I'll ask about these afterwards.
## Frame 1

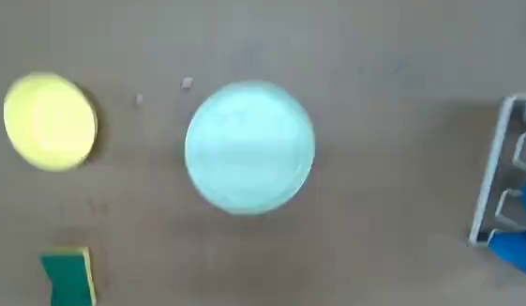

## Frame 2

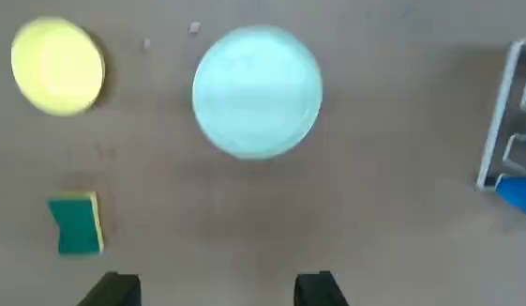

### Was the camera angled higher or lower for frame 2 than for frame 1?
lower

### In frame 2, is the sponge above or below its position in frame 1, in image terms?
above

